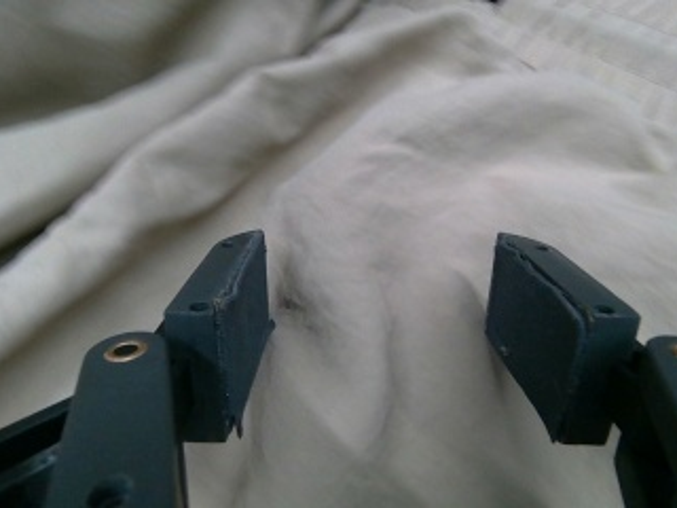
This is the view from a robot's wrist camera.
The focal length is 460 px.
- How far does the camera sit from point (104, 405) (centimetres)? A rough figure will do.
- about 5 centimetres
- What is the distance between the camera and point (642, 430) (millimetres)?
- about 62 millimetres
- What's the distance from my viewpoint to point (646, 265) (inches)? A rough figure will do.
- about 4 inches
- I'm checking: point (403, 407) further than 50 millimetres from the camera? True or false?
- true
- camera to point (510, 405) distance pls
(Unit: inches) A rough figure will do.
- about 4 inches
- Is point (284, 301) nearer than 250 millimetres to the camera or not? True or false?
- true
